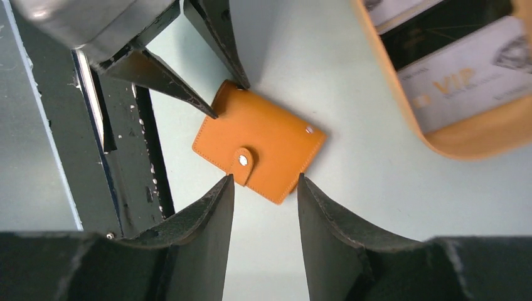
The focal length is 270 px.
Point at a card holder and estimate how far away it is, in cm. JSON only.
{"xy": [259, 142], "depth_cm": 24.4}
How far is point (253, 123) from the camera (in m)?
0.24
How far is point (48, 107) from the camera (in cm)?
29.6
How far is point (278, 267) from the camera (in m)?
0.30
